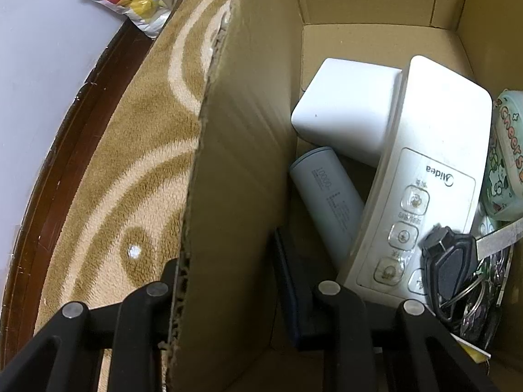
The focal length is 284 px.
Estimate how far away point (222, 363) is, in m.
0.079
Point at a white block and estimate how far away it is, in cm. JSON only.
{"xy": [345, 107], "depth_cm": 13.6}
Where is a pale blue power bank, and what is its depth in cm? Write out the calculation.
Pixel: (325, 203)
Endpoints: (310, 216), (358, 193)
Size in the image = sqrt((358 - 310)^2 + (216 - 193)^2) = 53 px
True size ≈ 2.5 cm
Depth = focal length * true size / size in the image = 284 * 2.5 / 53 = 13.4 cm
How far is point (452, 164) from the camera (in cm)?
8.9
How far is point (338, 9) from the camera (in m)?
0.183
